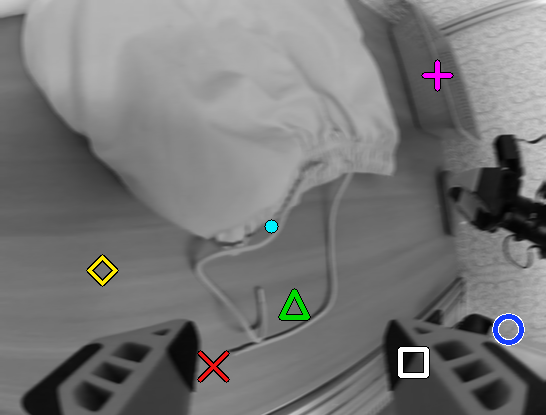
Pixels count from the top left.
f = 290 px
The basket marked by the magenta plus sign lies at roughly 49.6 centimeters from the camera.
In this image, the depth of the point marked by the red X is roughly 23.4 centimeters.
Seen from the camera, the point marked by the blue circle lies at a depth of 56.7 centimeters.
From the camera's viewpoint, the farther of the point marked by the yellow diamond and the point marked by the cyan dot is the point marked by the cyan dot.
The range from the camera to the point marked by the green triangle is 30.7 centimeters.
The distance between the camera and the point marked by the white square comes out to 6.8 centimeters.
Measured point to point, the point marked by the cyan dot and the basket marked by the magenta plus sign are 48.9 centimeters apart.
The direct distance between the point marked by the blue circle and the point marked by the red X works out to 83.9 centimeters.
